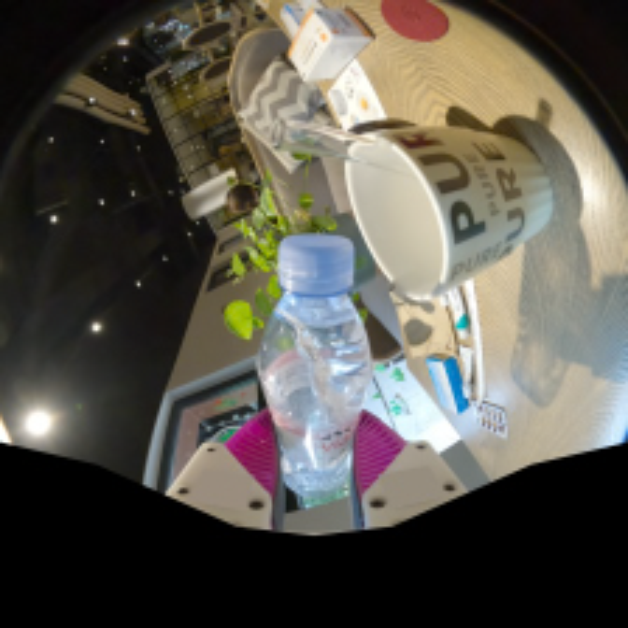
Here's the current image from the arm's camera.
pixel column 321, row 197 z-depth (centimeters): 125.8
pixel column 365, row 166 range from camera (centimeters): 11.8
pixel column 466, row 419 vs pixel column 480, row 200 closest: pixel column 480, row 200
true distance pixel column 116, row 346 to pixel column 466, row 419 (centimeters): 267.1
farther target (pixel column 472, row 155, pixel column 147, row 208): pixel column 147, row 208
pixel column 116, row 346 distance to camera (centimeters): 179.1
